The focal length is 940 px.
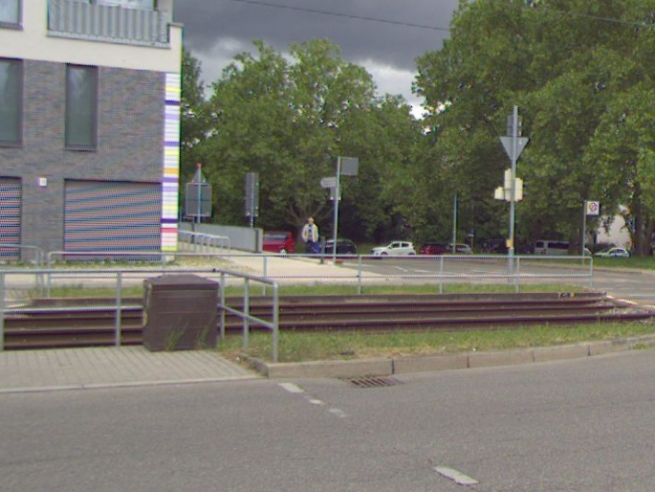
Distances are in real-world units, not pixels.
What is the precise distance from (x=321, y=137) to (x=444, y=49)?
59.4 ft

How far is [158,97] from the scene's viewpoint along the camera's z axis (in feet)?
103

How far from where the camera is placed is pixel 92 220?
31.4 metres

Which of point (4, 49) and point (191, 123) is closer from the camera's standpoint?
point (4, 49)

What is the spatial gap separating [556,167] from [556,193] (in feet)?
7.66

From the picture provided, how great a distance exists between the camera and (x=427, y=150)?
2547 inches

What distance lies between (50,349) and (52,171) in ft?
66.9

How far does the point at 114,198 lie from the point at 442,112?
116ft

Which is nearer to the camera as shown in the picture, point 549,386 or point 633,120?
point 549,386

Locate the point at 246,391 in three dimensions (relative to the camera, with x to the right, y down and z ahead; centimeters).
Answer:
(-69, 124, 876)

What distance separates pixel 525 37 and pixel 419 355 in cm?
4759

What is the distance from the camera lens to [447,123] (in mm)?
57294

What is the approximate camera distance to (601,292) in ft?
70.4

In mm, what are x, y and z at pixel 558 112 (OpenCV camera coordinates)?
(11732, -6548, 46758)

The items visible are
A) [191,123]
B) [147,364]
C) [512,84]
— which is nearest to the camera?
[147,364]

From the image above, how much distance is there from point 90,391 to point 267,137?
219ft

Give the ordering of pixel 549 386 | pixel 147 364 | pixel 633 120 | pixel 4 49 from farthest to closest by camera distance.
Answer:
pixel 633 120 > pixel 4 49 > pixel 147 364 > pixel 549 386

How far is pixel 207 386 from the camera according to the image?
8.94 metres

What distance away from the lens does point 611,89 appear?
44.9m

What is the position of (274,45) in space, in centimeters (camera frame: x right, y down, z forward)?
(-413, -1632, 8188)

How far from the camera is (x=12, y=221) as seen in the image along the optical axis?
30.7 meters

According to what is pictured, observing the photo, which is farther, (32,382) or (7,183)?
(7,183)

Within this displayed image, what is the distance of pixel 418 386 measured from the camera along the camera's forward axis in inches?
354
